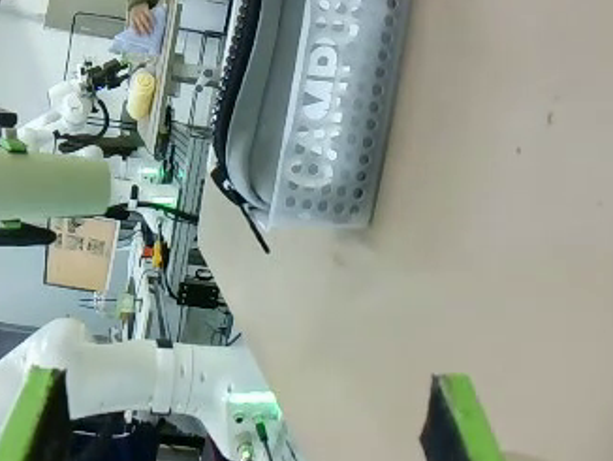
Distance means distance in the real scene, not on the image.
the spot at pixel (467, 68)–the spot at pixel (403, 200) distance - 117 millimeters
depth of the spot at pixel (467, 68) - 418 millimeters
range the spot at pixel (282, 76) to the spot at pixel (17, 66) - 5417 millimeters
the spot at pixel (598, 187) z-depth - 285 millimeters
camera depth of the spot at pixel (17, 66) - 5200 millimeters
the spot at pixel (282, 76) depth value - 480 millimeters
